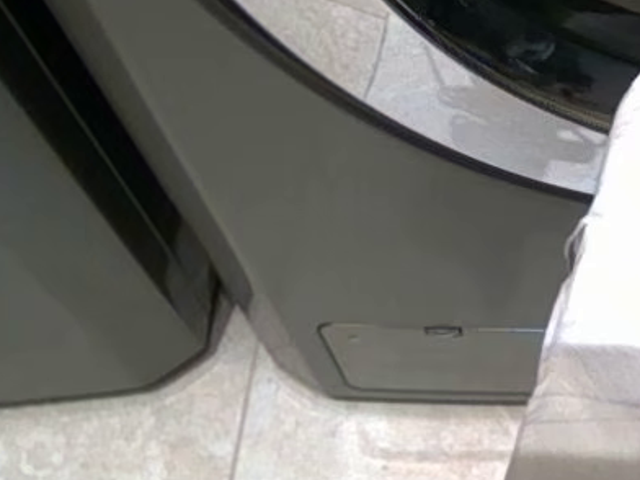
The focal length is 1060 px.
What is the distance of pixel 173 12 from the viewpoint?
1.473 feet

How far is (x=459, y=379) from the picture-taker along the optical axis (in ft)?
2.475

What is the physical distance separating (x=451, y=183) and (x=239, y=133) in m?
0.102

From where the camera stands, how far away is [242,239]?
616 millimetres

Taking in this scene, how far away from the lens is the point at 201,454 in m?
0.849

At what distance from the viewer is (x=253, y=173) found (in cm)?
55.2

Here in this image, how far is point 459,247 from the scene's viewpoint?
23.08 inches

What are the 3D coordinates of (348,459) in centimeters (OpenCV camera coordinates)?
(2.5, 16.0, 81.8)

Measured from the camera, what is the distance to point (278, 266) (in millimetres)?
642

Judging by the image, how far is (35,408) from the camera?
0.892 meters

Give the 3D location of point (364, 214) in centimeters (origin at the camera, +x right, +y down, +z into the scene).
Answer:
(2.5, -1.4, 57.0)

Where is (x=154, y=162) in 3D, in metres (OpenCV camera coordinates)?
(-0.078, -0.040, 0.575)

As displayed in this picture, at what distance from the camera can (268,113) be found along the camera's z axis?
0.500 metres

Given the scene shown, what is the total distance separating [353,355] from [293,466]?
0.429 ft

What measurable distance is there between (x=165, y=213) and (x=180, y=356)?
13.3 cm

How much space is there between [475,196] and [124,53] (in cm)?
17.5
